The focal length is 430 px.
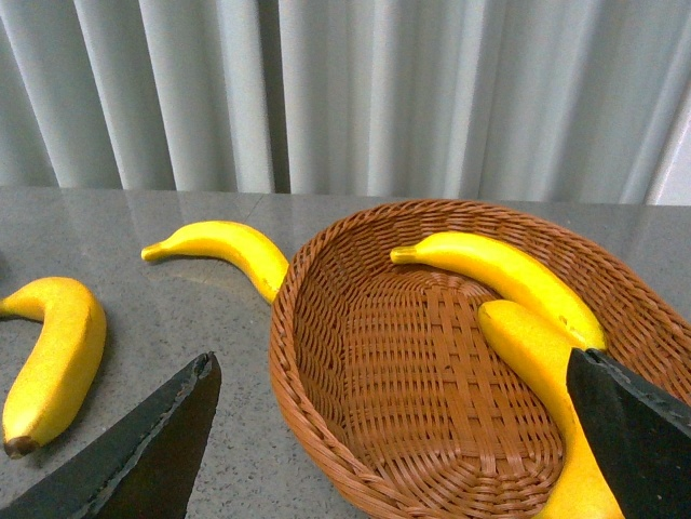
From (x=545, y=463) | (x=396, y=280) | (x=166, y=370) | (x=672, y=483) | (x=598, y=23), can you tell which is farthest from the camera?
(x=598, y=23)

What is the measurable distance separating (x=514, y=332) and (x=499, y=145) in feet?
1.366

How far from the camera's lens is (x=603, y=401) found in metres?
0.087

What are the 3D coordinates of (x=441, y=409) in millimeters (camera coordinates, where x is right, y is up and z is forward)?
(62, -94, 279)

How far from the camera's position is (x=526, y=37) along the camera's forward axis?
0.556 m

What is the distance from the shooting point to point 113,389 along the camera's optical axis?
0.301 m

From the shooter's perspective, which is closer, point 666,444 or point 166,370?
point 666,444

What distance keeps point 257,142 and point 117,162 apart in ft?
0.722

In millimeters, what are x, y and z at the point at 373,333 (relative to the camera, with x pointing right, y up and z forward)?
(21, -55, 343)

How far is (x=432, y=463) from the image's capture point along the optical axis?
0.245m

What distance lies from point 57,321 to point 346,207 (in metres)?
0.382

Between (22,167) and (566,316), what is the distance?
30.73 inches

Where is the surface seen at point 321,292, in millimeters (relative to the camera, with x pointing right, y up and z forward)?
(-20, -22, 344)

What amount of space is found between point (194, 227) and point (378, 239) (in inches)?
7.67

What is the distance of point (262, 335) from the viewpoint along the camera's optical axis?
0.355 meters

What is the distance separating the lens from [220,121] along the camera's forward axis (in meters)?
0.633

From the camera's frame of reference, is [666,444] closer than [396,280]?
Yes

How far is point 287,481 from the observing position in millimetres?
243

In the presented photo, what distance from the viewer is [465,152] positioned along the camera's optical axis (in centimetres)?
62.1

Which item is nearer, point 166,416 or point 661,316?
point 166,416

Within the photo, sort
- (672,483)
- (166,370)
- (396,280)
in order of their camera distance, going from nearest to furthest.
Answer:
(672,483), (166,370), (396,280)

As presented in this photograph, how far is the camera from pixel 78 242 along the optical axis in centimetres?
49.9

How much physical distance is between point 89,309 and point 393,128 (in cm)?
44.9
